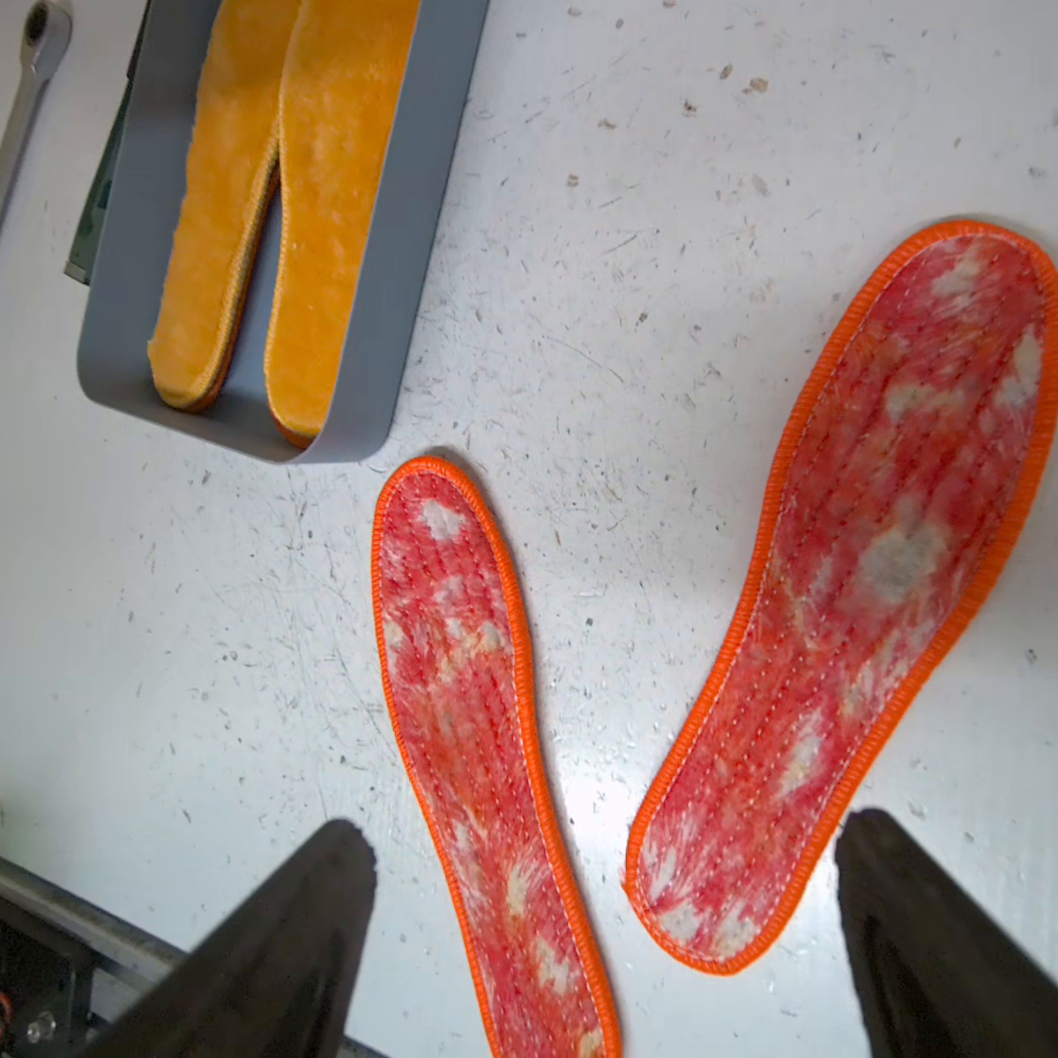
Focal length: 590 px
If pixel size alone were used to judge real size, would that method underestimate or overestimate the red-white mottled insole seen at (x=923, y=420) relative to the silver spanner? overestimate
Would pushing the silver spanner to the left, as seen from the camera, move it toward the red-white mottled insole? no
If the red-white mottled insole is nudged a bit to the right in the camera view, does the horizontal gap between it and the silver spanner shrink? no
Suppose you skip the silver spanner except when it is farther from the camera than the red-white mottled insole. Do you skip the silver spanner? no
